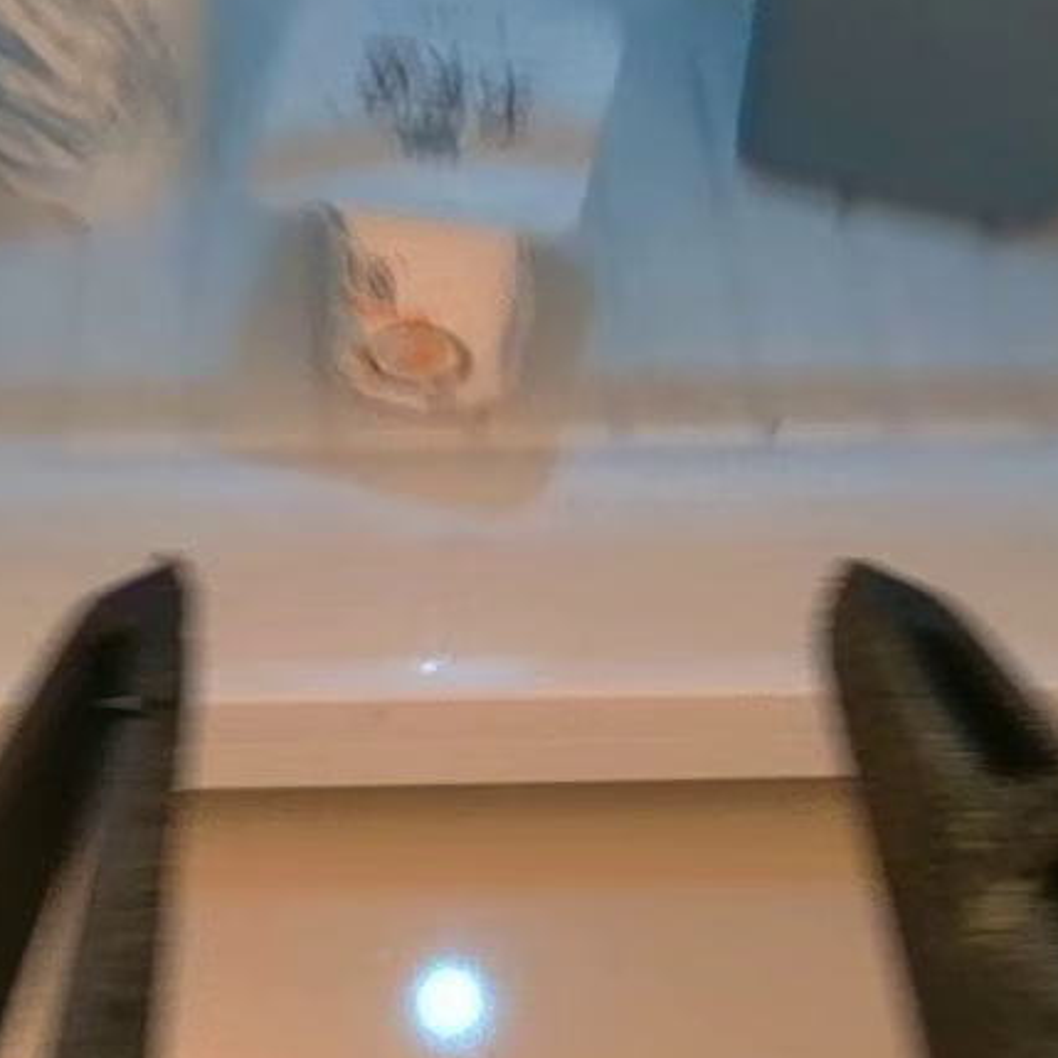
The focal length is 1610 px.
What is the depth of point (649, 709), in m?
0.314
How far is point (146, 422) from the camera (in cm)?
34.1
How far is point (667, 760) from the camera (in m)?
0.328
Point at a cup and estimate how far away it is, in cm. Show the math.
Location: (427, 329)
Edge pixels: (329, 306), (525, 327)
Size in pixels = √((525 − 329)² + (327 − 306)²) = 197 px
Physical size ≈ 4.1 cm
Depth = focal length × physical size ÷ size in pixels = 1610 × 4.1 ÷ 197 = 33.5 cm
